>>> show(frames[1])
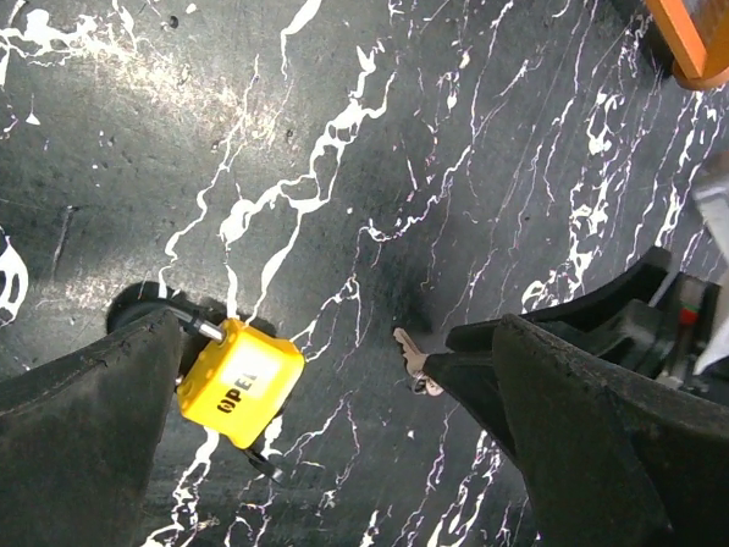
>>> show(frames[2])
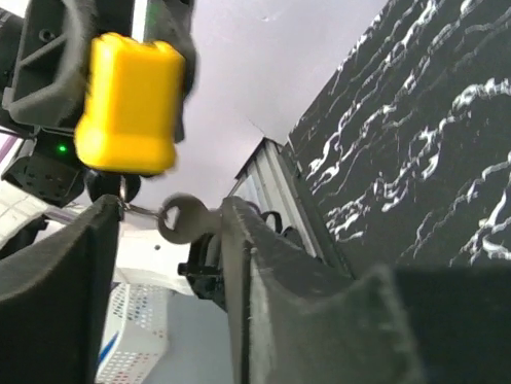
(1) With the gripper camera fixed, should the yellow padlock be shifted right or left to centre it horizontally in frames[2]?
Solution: right
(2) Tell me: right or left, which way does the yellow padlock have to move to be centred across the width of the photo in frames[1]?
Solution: right
